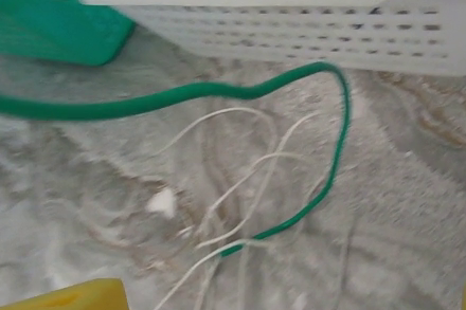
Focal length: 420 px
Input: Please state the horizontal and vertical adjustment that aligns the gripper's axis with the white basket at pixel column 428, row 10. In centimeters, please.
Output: Right by 4.9 cm, up by 5.0 cm
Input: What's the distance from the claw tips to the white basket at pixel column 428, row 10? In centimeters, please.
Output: About 11.0 cm
